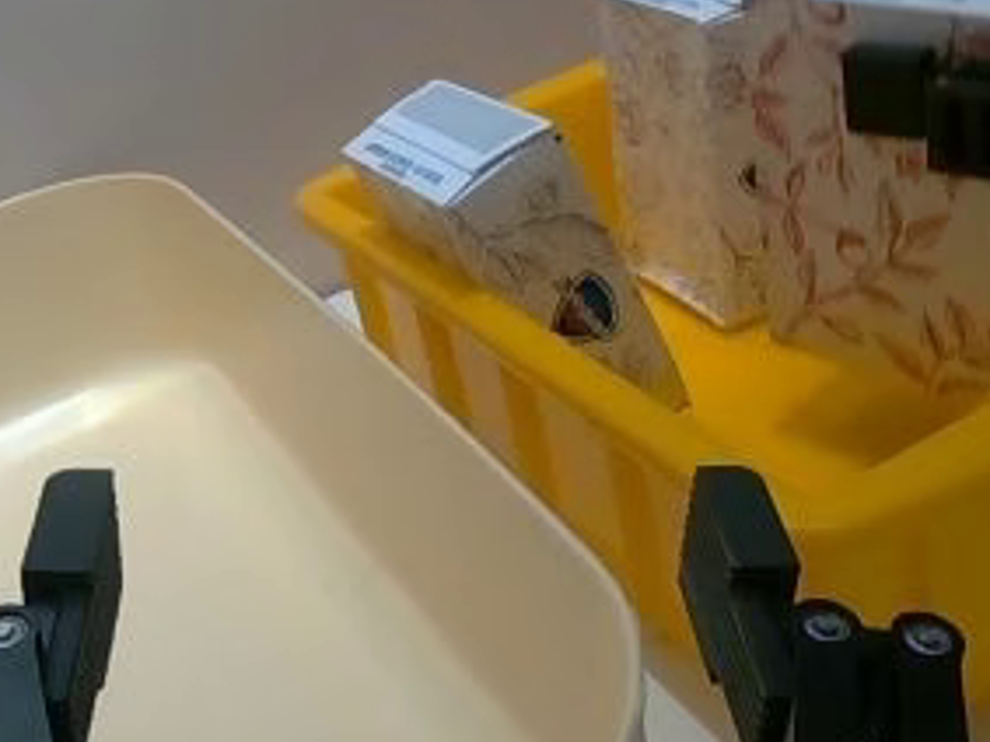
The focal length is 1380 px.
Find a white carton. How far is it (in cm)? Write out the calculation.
Position in the image: (474, 176)
Opposite edges: (503, 295), (580, 174)
Size in the image = sqrt((580 - 503)**2 + (295 - 174)**2) = 143 px
Actual size ~ 3.5 cm
Depth = focal length * actual size / size in the image = 1380 * 3.5 / 143 = 33.8 cm
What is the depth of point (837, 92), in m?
0.307
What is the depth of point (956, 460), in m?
0.241
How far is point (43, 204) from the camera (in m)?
0.470
